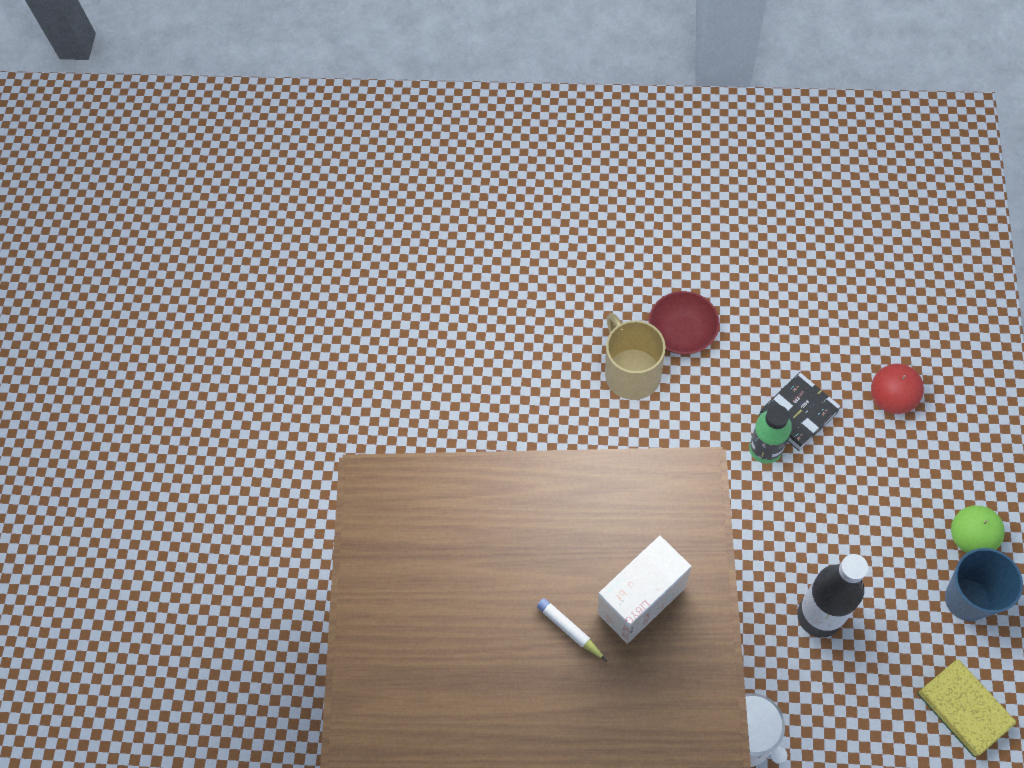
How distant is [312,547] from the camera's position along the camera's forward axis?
1.71 metres

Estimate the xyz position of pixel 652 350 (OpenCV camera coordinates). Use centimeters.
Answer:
(20.4, -4.9, 178.6)

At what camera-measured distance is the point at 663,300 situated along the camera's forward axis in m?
1.81

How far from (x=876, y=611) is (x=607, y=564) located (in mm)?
586

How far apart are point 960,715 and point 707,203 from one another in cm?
83.0

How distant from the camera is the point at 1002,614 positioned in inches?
64.00

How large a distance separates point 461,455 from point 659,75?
1741mm

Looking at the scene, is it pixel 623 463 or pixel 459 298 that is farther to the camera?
pixel 459 298

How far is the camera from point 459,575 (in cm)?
122.1

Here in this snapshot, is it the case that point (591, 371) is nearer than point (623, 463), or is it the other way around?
point (623, 463)

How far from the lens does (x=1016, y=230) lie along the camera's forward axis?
8.434 ft

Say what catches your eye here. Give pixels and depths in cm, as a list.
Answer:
- sponge (966, 708): 155.3 cm
- cup (983, 585): 163.4 cm

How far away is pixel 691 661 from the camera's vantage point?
1.17 meters

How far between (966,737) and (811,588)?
10.57 inches

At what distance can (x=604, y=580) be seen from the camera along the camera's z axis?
121.1cm

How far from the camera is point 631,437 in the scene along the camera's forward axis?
1.76 m

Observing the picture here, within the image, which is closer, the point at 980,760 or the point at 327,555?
the point at 980,760

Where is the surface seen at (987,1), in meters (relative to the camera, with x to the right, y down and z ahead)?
(1.093, -0.879, 2.824)
